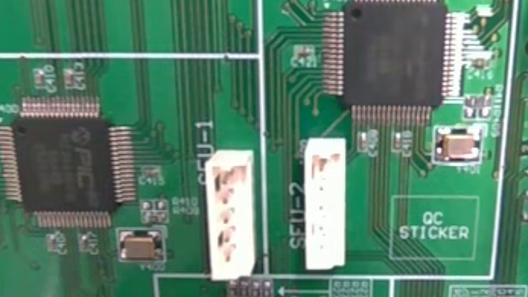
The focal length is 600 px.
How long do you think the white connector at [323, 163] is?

1.3 cm

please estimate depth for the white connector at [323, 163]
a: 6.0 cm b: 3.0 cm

a

